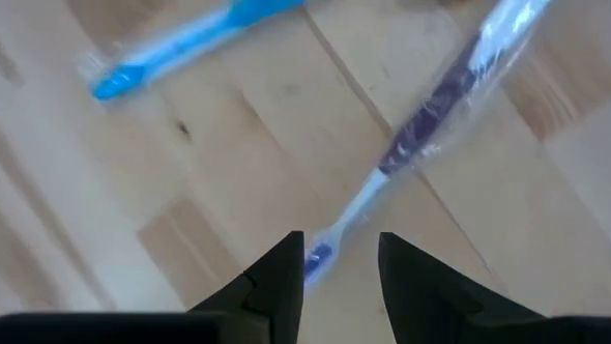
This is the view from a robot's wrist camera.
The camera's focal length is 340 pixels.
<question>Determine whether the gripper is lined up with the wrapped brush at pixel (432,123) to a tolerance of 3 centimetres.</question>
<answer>Nope</answer>
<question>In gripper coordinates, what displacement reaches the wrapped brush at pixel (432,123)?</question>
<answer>Right by 4.0 centimetres / up by 3.2 centimetres / forward by 4.3 centimetres</answer>
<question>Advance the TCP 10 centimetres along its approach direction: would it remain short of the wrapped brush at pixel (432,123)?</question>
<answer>Nope</answer>
